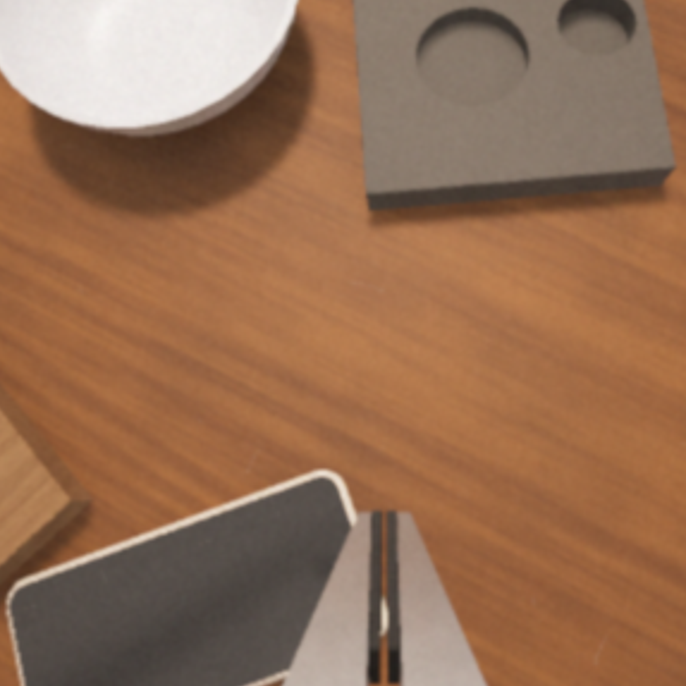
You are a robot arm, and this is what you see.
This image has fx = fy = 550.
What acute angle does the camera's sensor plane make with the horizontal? around 16°
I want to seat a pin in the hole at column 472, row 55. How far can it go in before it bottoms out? around 8 millimetres
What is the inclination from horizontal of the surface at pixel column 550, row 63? around 0°
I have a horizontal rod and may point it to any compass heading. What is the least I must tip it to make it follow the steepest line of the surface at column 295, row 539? around 0°
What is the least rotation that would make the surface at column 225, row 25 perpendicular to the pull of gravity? around 0°
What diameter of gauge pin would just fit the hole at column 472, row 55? around 53 millimetres
